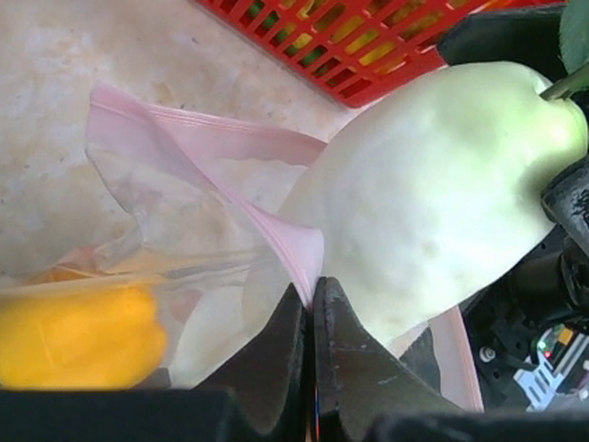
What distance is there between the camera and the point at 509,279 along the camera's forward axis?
549mm

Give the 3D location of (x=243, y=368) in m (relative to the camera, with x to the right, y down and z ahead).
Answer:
(-0.007, 0.022, 0.090)

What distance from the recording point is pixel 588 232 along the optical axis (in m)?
0.141

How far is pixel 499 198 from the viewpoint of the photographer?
0.440 ft

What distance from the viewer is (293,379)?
88 mm

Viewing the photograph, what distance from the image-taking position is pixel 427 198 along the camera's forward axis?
13.9cm

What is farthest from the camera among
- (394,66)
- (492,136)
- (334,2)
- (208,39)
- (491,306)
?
(491,306)

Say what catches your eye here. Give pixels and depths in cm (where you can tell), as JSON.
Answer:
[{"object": "yellow pepper", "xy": [69, 334], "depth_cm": 28.0}, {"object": "pink zipper", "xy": [204, 136]}]

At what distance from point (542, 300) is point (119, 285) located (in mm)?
371

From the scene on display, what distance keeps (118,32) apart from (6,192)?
0.486 ft

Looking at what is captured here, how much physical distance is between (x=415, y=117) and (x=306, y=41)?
1.149ft

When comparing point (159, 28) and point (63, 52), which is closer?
point (63, 52)

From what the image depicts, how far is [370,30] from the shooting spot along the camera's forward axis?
0.424 meters

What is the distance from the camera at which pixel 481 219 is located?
0.447ft

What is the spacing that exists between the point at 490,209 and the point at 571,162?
2.1cm

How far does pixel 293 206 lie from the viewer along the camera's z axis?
170 millimetres

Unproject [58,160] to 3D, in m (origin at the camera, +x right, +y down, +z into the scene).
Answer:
(-0.158, -0.041, 0.412)
